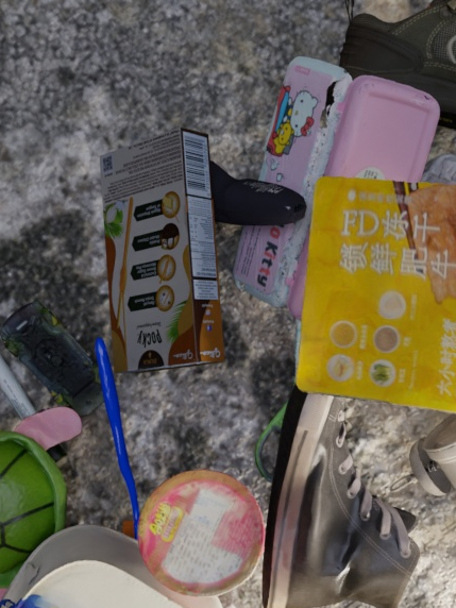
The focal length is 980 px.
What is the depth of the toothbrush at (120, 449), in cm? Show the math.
Edge pixels: (97, 338), (136, 536)
Actual size parallel to the image plane ~ 17.1 cm
Size in the image = sqrt((136 - 97)**2 + (536 - 338)**2) = 202 px
Distance = focal length * actual size / size in the image = 980 * 17.1 / 202 = 83.0 cm
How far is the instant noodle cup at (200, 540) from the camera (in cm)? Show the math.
Edge pixels: (137, 533), (264, 533)
Actual size parallel to the image plane ~ 10.3 cm
Size in the image = 264 - 137 = 127 px
Distance = focal length * actual size / size in the image = 980 * 10.3 / 127 = 79.5 cm
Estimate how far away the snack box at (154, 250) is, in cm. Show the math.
Edge pixels: (151, 138), (170, 368)
Actual size parallel to the image plane ~ 19.1 cm
Size in the image = sqrt((170 - 151)**2 + (368 - 138)**2) = 231 px
Distance = focal length * actual size / size in the image = 980 * 19.1 / 231 = 81.0 cm
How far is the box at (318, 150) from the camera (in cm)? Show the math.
Edge pixels: (343, 69), (274, 306)
Actual size parallel to the image plane ~ 19.8 cm
Size in the image = sqrt((343 - 274)**2 + (306 - 69)**2) = 247 px
Distance = focal length * actual size / size in the image = 980 * 19.8 / 247 = 78.6 cm
